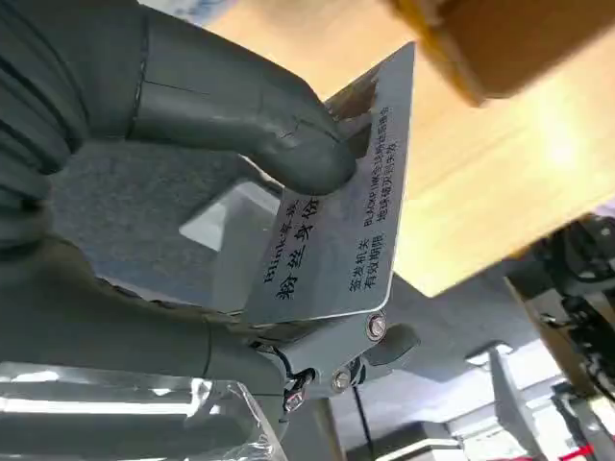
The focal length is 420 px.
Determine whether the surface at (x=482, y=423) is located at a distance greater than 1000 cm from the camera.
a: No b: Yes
a
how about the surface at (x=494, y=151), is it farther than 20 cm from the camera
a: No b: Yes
b
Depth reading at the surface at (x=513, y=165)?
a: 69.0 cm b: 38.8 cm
b
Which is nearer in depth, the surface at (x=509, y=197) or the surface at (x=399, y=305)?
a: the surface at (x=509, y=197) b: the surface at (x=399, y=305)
a
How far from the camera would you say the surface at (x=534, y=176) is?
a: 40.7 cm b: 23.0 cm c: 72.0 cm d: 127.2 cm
a
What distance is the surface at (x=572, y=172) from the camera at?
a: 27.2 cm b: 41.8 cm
b
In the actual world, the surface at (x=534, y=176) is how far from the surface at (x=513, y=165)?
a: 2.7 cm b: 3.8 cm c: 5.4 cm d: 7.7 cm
b
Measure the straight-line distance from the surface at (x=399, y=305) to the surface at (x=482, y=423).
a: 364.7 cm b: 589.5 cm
a
